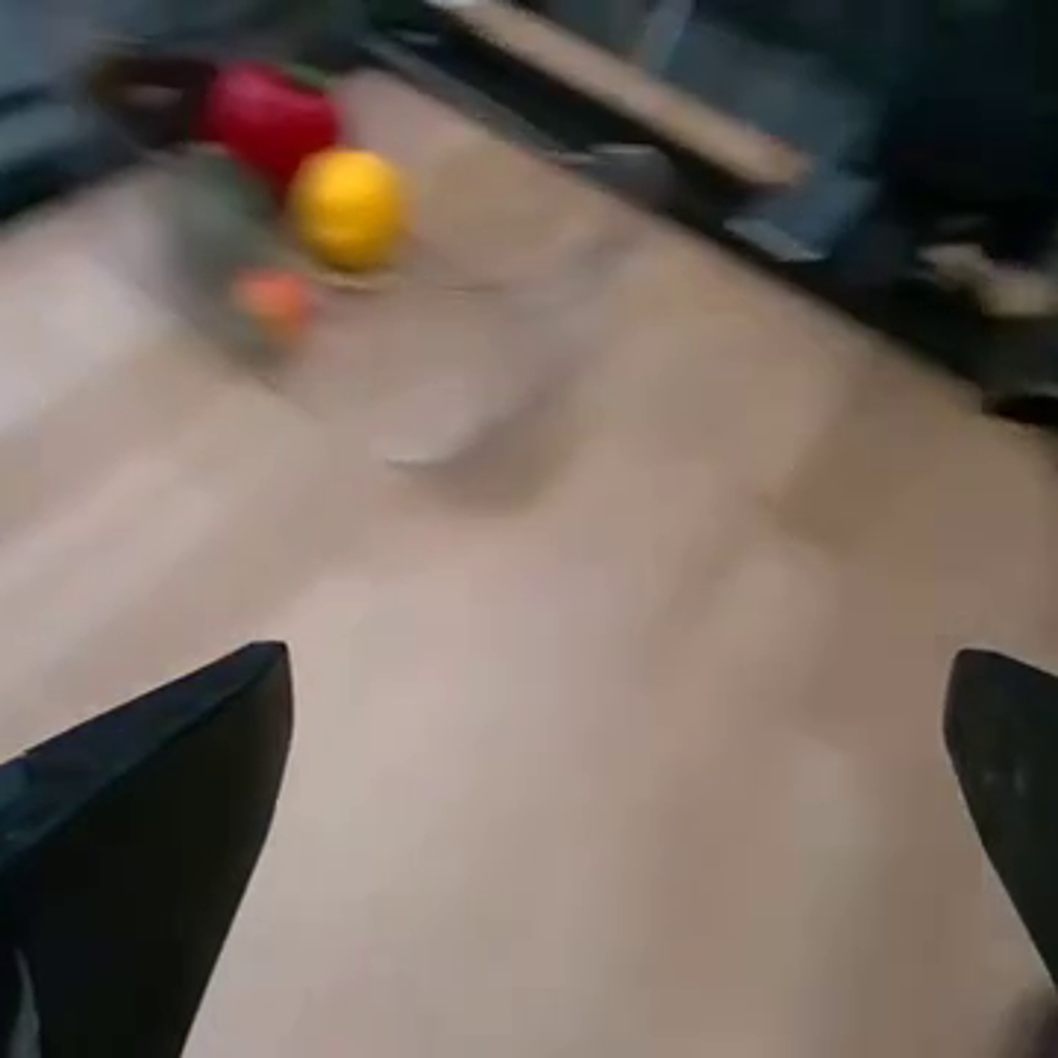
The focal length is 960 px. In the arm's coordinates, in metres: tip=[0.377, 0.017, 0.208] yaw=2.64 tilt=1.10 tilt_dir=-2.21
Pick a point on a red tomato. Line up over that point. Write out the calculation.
Red tomato: at (265, 116)
Going straight down, the gripper lands: below the image
Offset right in the image: about -0.103 m
Offset up in the image: about 0.412 m
Image right, in the arm's axes = (cos(yaw), sin(yaw)) = (cos(2.64), sin(2.64)) = (-0.877, 0.481)
Image up, in the arm's axes = (-sin(yaw), cos(yaw)) = (-0.481, -0.877)
Move = offset right * image right + offset up * image up = -0.103 * (-0.877, 0.481) + 0.412 * (-0.481, -0.877) = (-0.108, -0.411) m
Target = tip + move = (0.377, 0.017) + (-0.108, -0.411) = (0.269, -0.394) m
Distance to move = sqrt((-0.108)^2 + (-0.411)^2) = 0.425 m
Lined up to begin with (within 0.02 m)? 0.425 >= 0.02, so no
